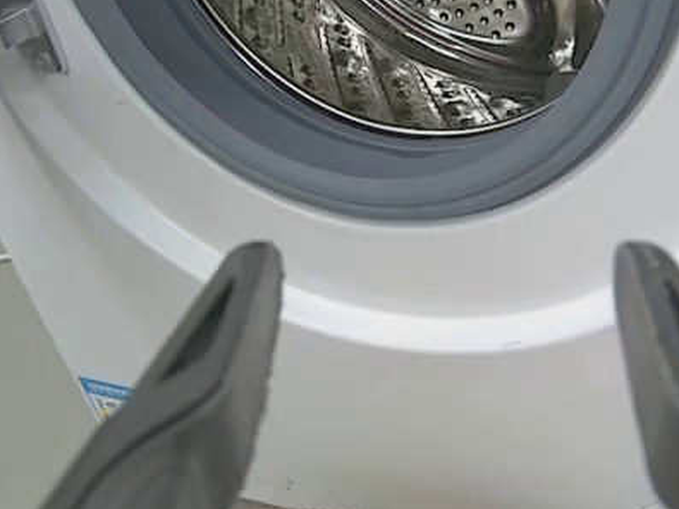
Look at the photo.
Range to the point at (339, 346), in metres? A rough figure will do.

0.54 m

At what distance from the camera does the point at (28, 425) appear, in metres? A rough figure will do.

0.91 m

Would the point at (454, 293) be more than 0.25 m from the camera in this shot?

Yes

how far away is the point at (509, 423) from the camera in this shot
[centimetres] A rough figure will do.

51 cm

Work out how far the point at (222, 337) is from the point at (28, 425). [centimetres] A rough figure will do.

88 cm

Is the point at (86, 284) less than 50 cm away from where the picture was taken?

No

